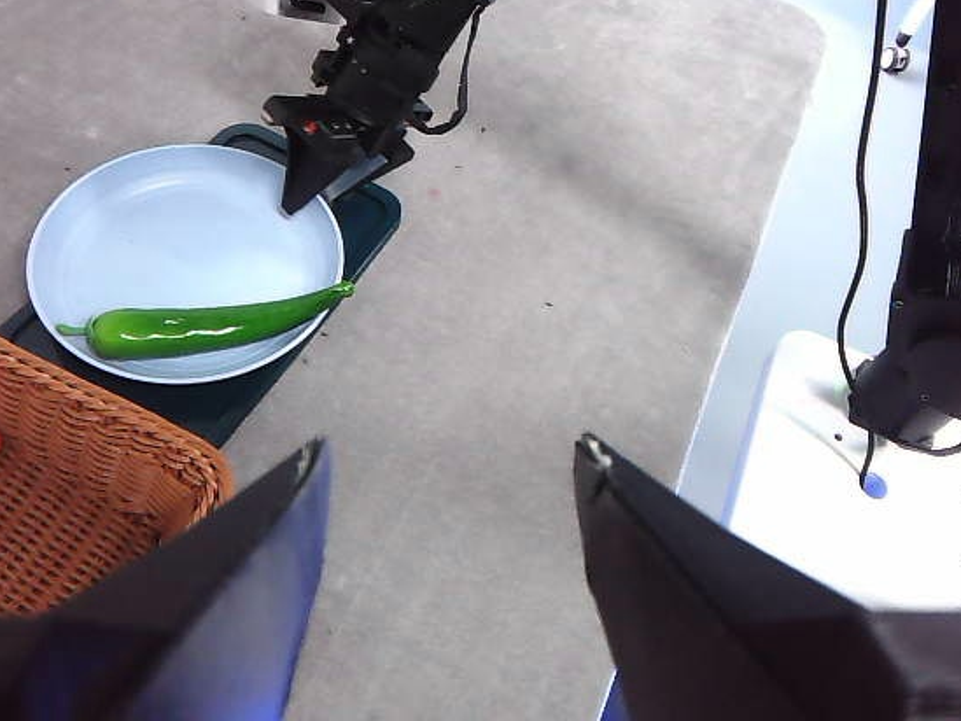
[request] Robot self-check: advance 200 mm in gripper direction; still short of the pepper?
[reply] Yep
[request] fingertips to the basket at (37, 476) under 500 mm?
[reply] Yep
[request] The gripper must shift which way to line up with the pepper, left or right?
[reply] left
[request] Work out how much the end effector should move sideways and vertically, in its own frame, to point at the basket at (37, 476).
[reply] Left by 234 mm, down by 178 mm
